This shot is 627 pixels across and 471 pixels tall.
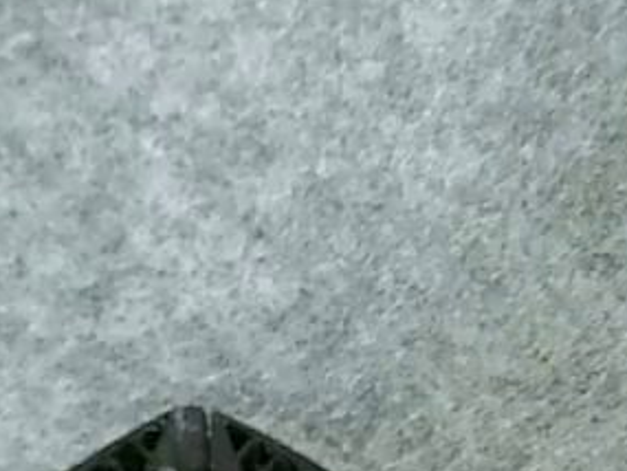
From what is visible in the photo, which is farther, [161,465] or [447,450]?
[447,450]

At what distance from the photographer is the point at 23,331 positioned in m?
0.120

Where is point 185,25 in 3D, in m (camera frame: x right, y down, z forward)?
(-0.016, -0.026, 0.122)

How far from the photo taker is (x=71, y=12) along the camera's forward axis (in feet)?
0.387

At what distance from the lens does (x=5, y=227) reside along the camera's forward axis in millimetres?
118

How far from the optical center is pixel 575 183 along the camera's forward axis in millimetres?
142

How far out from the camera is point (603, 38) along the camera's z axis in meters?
0.140

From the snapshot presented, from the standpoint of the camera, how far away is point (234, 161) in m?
0.126

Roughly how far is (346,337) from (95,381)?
34 mm

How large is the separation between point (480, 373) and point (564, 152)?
0.106 ft

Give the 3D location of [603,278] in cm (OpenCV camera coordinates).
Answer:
(4.1, 0.6, 14.5)

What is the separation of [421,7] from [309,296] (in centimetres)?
4.0

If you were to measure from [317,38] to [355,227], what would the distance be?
0.081 feet

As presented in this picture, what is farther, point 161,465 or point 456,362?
point 456,362

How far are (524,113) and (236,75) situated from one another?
0.132 ft

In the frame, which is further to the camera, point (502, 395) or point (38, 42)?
point (502, 395)

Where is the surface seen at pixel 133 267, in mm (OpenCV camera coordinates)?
(-22, 4, 123)

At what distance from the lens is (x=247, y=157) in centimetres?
12.6

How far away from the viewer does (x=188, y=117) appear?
0.406ft

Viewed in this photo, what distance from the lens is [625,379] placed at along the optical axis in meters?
0.148

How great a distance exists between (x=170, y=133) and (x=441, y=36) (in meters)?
0.038
